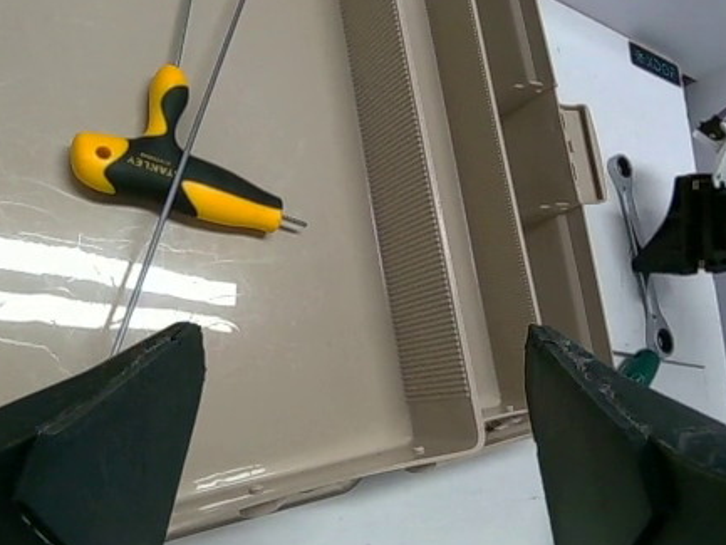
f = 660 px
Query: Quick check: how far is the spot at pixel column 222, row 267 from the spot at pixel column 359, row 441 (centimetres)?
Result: 9.0
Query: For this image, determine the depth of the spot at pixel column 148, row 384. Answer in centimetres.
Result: 11.8
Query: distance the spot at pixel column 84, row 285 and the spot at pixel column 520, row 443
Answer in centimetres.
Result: 44.7
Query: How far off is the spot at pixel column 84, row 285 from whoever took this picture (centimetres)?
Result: 22.5
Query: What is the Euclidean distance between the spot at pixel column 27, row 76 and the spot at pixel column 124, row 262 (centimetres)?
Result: 7.2
